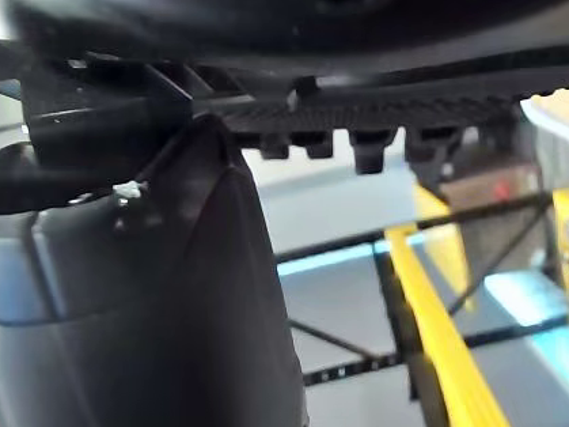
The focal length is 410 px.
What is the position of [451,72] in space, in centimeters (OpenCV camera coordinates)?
(3.1, -2.6, 7.3)

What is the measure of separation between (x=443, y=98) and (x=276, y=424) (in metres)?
0.071

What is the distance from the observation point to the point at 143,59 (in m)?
0.060

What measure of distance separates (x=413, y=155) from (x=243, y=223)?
0.201 ft

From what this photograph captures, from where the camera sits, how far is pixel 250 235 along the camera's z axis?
0.246ft

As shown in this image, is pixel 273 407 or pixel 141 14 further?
pixel 273 407

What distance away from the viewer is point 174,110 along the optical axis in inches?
2.79

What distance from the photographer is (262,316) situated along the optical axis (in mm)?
76

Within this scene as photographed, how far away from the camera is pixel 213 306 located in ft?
0.209

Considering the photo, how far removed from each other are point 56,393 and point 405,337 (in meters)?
0.857

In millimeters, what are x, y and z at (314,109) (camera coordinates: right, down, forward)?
(7, -23, 90)

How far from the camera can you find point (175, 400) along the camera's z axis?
6.0 centimetres

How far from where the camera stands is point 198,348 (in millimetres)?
62

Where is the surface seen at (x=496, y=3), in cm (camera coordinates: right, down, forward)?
(2.7, -2.7, 5.1)

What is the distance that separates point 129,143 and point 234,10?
2.8 cm

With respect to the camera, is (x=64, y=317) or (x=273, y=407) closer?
(x=64, y=317)

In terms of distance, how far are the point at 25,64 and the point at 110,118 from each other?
0.017 m

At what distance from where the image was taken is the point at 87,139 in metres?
0.066

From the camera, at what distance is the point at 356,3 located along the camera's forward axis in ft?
0.161

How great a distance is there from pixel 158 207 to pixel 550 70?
6.6cm

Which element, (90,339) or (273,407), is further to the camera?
(273,407)
